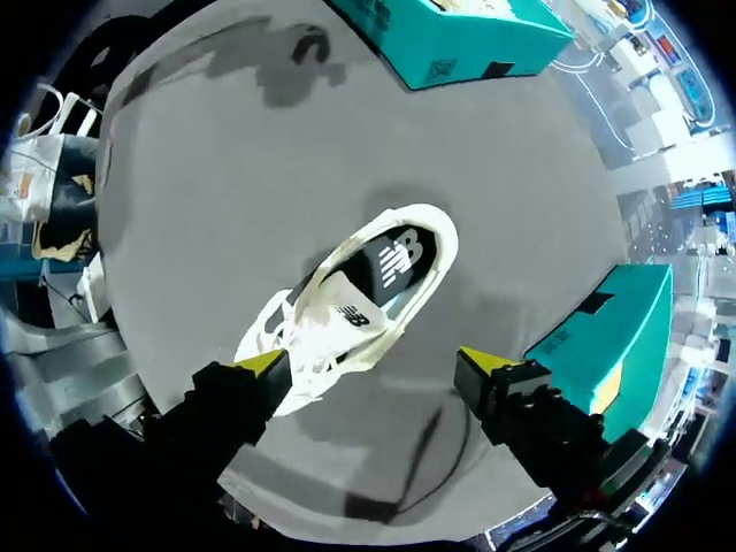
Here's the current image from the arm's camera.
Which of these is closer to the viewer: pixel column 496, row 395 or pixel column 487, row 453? pixel column 496, row 395
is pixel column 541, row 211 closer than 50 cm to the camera yes
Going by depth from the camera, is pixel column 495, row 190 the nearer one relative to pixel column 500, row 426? no
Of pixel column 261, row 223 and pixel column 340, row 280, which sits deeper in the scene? pixel column 261, row 223
